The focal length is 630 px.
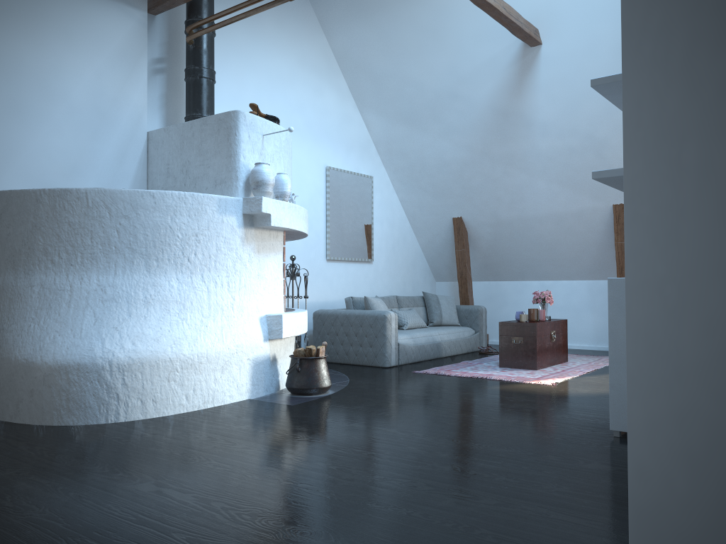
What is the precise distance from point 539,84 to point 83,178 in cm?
491

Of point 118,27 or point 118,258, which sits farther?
point 118,27

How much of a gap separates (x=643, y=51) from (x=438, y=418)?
2.96 metres

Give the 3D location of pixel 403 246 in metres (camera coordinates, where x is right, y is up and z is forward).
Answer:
(0.61, 0.38, 9.37)

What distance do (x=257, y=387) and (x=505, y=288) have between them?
5.29 metres

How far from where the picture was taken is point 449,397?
4946mm

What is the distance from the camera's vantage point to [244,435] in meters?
3.72

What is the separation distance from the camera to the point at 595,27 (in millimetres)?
6436

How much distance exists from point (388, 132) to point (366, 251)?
5.42 ft

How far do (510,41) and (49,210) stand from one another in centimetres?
504

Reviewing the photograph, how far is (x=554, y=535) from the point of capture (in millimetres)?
2207

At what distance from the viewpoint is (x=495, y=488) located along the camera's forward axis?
2720 millimetres

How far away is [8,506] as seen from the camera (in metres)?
2.53

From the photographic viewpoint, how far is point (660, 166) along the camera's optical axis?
157cm

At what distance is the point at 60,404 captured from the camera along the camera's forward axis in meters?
4.01

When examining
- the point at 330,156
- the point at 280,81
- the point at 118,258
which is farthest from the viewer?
the point at 330,156

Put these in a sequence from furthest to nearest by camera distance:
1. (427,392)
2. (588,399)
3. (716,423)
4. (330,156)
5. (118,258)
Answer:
(330,156) → (427,392) → (588,399) → (118,258) → (716,423)

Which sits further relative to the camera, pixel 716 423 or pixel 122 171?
pixel 122 171

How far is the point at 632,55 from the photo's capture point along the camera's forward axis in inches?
66.6

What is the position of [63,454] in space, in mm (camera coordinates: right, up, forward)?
(-1579, -962, 3314)

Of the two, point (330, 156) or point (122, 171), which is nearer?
point (122, 171)

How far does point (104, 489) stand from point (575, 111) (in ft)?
20.6

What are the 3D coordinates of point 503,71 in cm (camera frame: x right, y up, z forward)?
(161, 231, 722)
